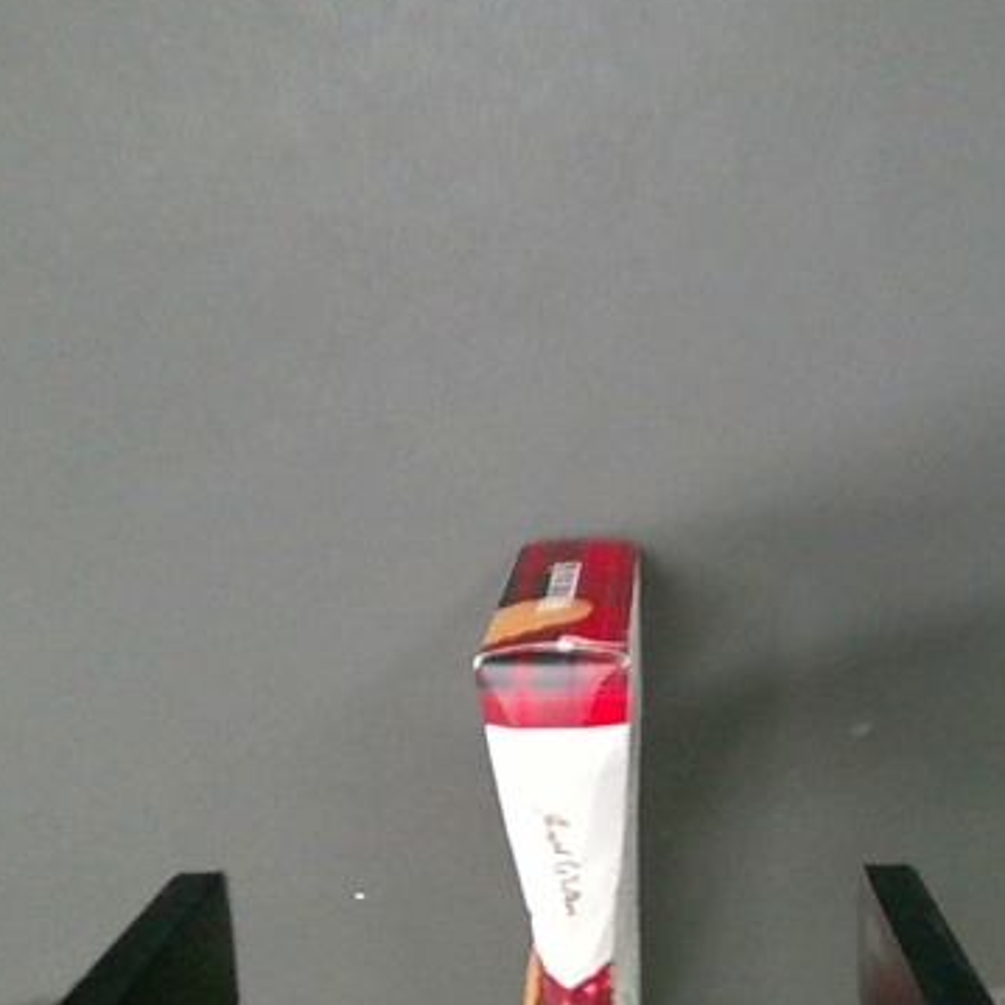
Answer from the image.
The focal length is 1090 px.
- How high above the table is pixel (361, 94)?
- About 0 mm
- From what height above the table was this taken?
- About 366 mm
